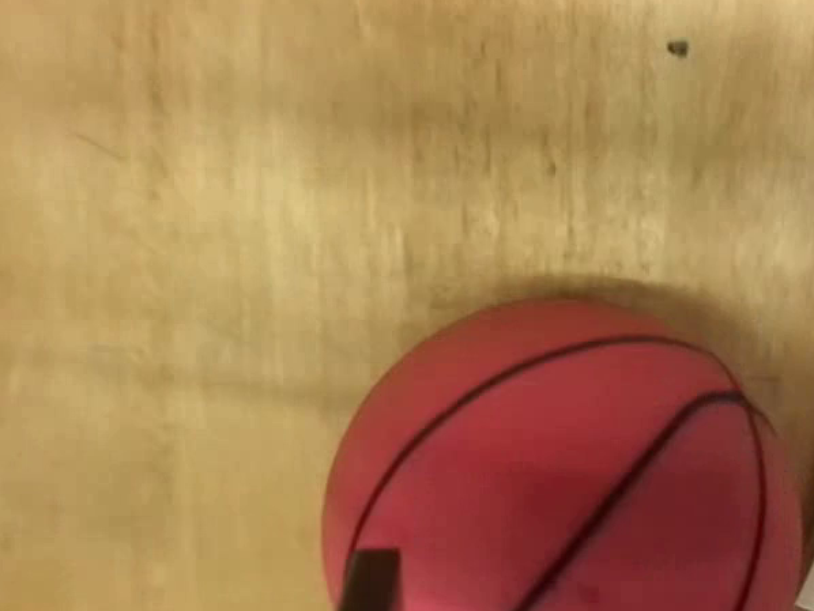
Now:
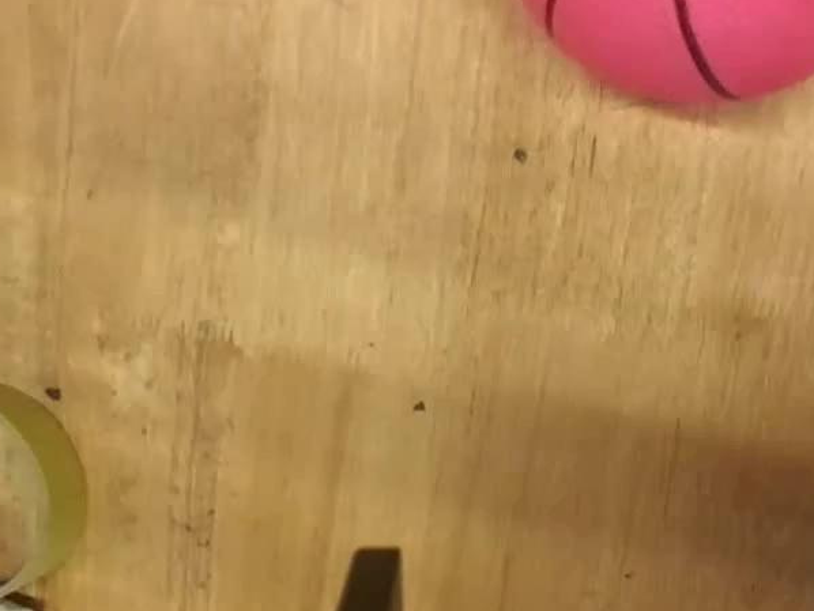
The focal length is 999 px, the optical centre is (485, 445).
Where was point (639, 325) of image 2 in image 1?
out of view
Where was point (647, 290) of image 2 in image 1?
hidden
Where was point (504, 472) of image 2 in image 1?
out of view
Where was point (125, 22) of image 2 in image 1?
[18, 373]
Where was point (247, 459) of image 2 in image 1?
out of view
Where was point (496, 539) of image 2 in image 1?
out of view
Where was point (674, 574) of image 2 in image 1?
out of view
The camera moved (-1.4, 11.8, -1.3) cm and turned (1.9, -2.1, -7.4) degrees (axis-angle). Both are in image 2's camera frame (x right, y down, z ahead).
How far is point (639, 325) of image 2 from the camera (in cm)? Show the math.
Same point in image 1: out of view, so can't triangulate
Depth by eye ≈ 33.8 cm
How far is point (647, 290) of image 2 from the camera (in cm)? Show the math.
Same point in image 1: hidden, so can't triangulate
Depth by eye ≈ 33.6 cm
